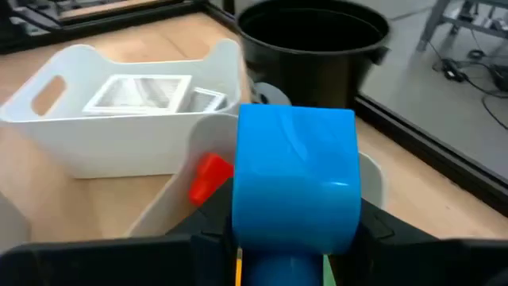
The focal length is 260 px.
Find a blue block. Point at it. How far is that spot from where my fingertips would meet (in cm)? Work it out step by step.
Where the fingertips would meet: at (280, 188), depth ~ 10.9 cm
Blue block: at (295, 175), depth ~ 6.6 cm
Forward = object depth - fingertip depth = 6.6 - 10.9 = -4.3 cm
Right of the fingertips ~ 0.0 cm
Down from the fingertips ~ -1.1 cm
Distance = sqrt(forward**2 + right**2 + down**2) = sqrt((-4.3)**2 + 0.0**2 + (-1.1)**2) = 4.4 cm
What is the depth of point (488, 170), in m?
0.23
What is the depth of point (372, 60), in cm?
21.4
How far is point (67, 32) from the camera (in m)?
0.47
